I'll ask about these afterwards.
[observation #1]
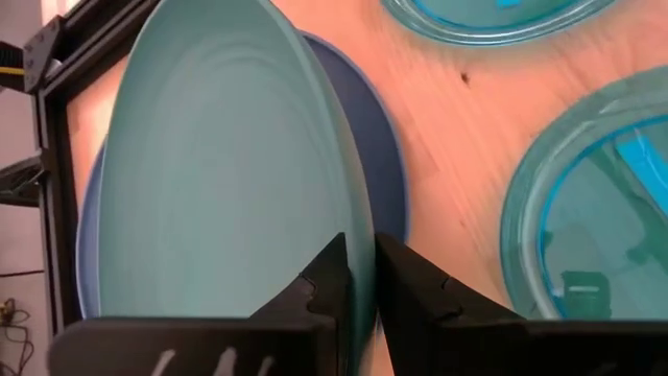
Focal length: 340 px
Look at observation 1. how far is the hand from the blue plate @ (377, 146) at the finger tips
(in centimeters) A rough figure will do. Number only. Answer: 9
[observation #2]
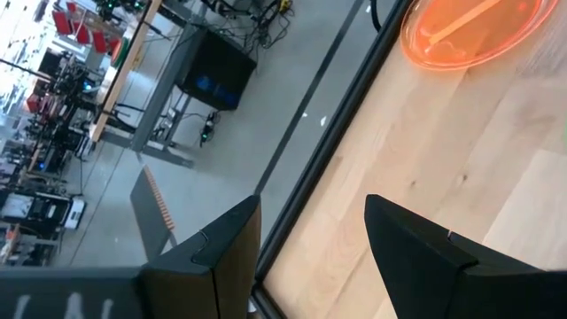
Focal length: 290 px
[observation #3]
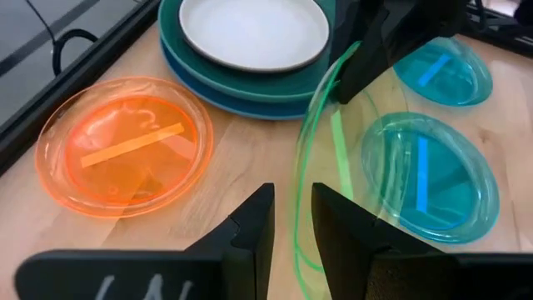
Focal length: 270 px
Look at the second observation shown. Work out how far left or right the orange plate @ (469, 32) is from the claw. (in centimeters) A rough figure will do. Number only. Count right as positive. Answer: 20
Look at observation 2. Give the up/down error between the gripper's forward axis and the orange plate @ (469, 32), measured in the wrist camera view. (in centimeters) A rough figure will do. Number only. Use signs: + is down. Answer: -8
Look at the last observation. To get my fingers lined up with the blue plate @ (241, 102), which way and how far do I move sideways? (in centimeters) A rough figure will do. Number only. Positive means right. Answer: -4
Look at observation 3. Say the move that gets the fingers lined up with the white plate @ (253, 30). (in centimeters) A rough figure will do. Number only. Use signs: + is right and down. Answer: (-3, -9)
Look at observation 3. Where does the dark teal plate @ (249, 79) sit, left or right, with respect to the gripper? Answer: left
